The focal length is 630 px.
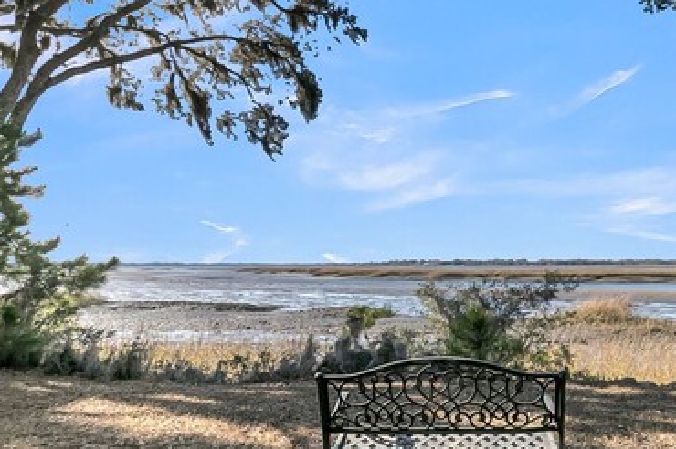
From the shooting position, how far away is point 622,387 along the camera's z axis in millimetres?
6125

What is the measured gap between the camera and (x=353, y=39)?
36.8ft

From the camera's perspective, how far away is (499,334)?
24.1 feet

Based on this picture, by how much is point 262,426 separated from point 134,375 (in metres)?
3.13

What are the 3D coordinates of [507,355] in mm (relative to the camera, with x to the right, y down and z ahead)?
(2009, 1553, 7184)

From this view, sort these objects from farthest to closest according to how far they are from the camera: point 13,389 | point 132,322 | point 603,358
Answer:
1. point 132,322
2. point 603,358
3. point 13,389

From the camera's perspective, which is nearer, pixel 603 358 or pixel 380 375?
pixel 380 375

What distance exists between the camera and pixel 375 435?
2.87m

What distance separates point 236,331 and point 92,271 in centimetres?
976

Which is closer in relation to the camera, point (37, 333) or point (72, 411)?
point (72, 411)

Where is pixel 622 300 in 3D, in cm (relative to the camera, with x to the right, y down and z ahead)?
(932, 249, 1946)

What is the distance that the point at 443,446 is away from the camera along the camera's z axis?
282 centimetres

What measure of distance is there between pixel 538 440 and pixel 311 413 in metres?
2.48

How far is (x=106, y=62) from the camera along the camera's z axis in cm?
1175

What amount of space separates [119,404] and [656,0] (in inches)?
297

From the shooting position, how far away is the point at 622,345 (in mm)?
11161

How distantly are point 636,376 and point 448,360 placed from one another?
6884 mm

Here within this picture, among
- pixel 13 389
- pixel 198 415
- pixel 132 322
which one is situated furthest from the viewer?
pixel 132 322

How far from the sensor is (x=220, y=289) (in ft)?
143

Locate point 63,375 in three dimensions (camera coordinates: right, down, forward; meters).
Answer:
(-2.96, 1.67, 7.30)

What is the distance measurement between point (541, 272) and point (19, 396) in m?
6.25

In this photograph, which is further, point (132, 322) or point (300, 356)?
point (132, 322)

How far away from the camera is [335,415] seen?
2.76 meters
